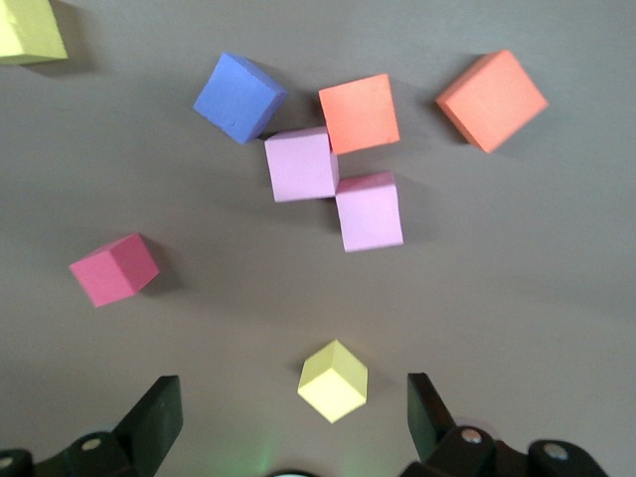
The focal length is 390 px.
Is the spot at pixel [145, 234] less than 80cm out from the lens? Write 1 for yes and 0 for no.
1
What's the depth of the yellow block at [332, 381] in this frame (centimeters)?
~46.3cm
Find the depth of the spot at pixel [381, 292]. Give it in centimeters.
~47.3cm
Camera-to-spot at pixel [533, 74] range (centimeters)?
~36.4cm
The spot at pixel [352, 143] is how far from the camera (centimeters)?
~35.4cm
Is it the case that the spot at pixel [72, 382] is closer to the camera than the spot at pixel [526, 410]? Write 1 for yes and 0 for no.
0
